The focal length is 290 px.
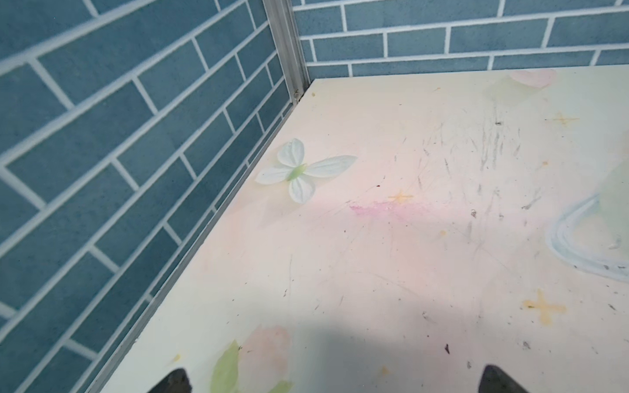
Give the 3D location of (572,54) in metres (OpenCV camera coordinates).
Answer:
(0.353, -0.180, 0.388)

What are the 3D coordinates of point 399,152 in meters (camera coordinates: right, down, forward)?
(0.098, -0.046, 0.331)

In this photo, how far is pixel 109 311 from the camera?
28.6cm

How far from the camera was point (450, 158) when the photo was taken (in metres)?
0.304

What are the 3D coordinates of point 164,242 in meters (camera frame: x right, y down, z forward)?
(-0.166, 0.049, 0.337)

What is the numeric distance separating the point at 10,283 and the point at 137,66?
0.640ft

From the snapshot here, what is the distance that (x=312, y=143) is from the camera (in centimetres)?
38.1

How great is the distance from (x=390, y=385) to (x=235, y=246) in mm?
182

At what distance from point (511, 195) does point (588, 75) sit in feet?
0.756

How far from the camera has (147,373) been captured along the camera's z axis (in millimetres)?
223

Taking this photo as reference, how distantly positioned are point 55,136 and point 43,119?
0.042 feet

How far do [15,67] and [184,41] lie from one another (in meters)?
0.158

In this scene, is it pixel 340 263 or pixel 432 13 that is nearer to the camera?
pixel 340 263

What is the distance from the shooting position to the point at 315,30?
50.2cm

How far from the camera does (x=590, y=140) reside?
0.904ft

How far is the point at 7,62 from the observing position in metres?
0.215

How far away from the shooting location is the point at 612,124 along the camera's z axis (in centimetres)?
28.3

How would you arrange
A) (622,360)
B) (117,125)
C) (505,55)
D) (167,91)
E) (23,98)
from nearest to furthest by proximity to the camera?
(622,360) → (23,98) → (117,125) → (167,91) → (505,55)

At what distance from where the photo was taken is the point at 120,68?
0.282m

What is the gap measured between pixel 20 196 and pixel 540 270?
380mm

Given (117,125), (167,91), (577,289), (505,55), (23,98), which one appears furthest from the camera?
(505,55)

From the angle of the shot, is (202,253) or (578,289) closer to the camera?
(578,289)

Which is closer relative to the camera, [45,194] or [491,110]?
[45,194]
